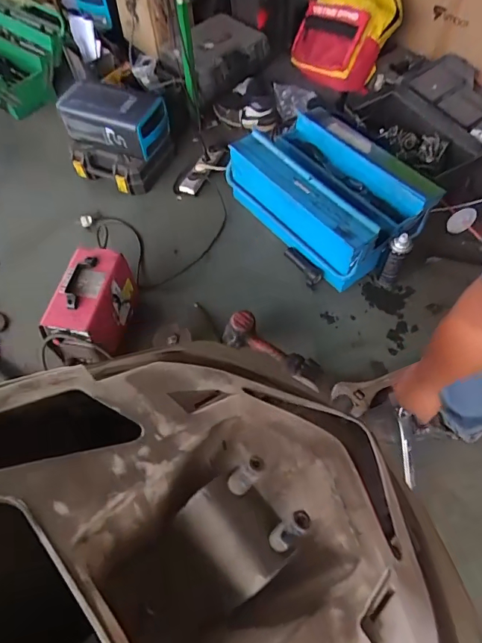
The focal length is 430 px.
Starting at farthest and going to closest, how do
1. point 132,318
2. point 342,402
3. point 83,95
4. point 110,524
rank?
point 83,95 → point 132,318 → point 342,402 → point 110,524

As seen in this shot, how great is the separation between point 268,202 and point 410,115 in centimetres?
58.3

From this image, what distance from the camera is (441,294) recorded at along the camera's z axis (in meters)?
1.253

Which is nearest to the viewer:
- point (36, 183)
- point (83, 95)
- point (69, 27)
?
point (83, 95)

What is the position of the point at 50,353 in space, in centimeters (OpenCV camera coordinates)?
(-49.5, 8.4, 112.7)

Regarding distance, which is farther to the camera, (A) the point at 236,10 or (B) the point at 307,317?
(A) the point at 236,10

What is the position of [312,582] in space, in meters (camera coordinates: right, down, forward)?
(0.045, 0.163, 0.272)

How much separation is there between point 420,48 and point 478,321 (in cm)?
146.4

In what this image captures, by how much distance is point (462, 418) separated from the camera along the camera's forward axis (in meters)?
0.930

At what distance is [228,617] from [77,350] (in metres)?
0.982

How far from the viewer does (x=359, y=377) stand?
1.139 m

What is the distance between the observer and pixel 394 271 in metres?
1.232

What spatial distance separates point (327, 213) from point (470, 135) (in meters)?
0.616

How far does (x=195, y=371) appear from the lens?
0.372 meters

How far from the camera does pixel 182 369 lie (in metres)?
0.370

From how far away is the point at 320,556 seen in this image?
0.921ft

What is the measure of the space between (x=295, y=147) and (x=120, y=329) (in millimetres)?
777

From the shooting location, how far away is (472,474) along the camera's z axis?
3.387 ft

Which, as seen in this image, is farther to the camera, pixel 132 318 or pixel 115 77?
pixel 115 77

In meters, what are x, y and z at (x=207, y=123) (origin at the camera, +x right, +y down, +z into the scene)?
(-0.126, -0.734, 1.608)

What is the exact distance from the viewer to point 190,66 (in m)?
1.432

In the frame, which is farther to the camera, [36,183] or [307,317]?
[36,183]

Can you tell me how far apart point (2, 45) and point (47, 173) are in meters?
0.857
